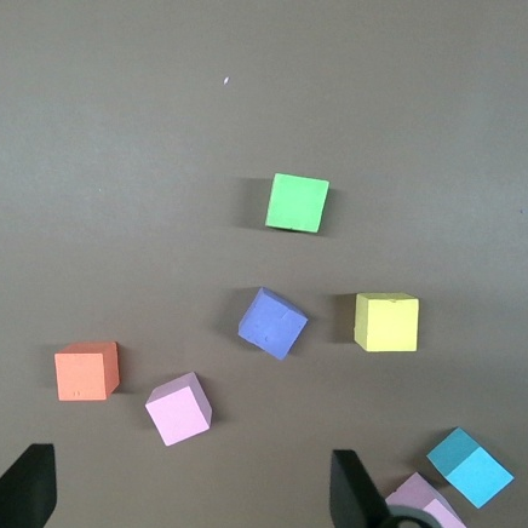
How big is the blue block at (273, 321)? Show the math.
Actual span ~ 6.5 cm
Endpoints: (258, 347), (286, 300)
Span in pixels = sqrt((286 - 258)**2 + (347 - 300)**2) = 55 px
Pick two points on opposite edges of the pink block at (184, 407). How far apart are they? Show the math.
Actual span ~ 7.1 cm
Endpoints: (154, 422), (205, 397)
Span in pixels = sqrt((205 - 154)**2 + (422 - 397)**2) = 57 px
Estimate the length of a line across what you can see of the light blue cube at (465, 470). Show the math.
Actual span ~ 5.8 cm
Endpoints: (453, 485), (485, 450)
Span in pixels = sqrt((485 - 453)**2 + (485 - 450)**2) = 47 px
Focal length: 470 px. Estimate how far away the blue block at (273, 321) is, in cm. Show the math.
Distance = focal length * actual span / span in pixels = 470 * 6.5 / 55 = 55.5 cm
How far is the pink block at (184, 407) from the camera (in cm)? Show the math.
Distance = focal length * actual span / span in pixels = 470 * 7.1 / 57 = 58.5 cm
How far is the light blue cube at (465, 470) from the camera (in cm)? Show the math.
Distance = focal length * actual span / span in pixels = 470 * 5.8 / 47 = 58.0 cm
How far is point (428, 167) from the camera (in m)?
0.58
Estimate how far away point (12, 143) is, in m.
0.59
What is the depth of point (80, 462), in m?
0.65
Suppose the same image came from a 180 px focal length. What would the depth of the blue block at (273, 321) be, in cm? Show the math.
Distance = focal length * actual span / span in pixels = 180 * 6.5 / 55 = 21.3 cm
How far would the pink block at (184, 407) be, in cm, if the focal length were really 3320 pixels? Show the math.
Distance = focal length * actual span / span in pixels = 3320 * 7.1 / 57 = 413.5 cm
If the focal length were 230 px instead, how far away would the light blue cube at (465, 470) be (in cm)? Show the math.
Distance = focal length * actual span / span in pixels = 230 * 5.8 / 47 = 28.4 cm
